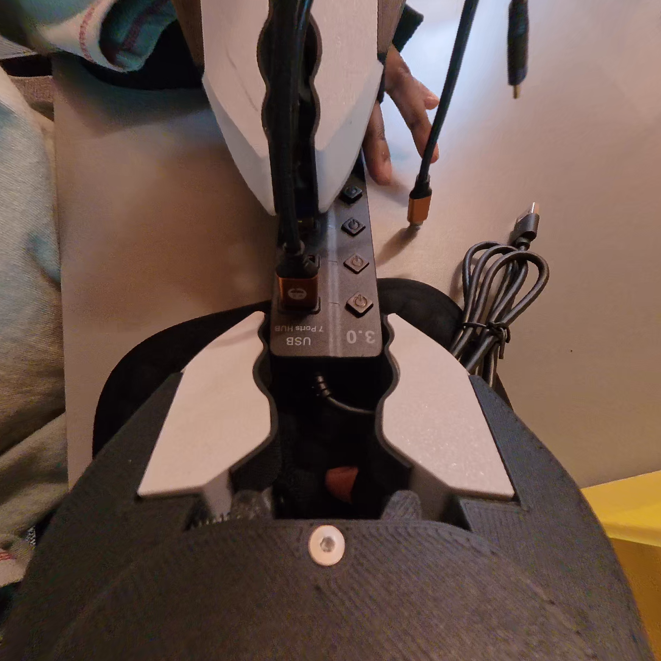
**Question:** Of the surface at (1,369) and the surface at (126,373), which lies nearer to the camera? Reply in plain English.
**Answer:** The surface at (126,373) is nearer the lens.

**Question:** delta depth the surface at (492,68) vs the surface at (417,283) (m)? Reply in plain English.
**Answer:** 0.093 m more distance.

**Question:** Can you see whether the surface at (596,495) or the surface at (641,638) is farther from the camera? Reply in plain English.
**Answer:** That's the surface at (596,495).

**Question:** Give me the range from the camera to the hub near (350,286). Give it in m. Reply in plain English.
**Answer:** 0.126 m or so.

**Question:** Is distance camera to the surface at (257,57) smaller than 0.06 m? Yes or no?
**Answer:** no

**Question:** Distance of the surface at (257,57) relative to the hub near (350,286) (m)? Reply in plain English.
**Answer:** Roughly 0.092 m in a straight line.

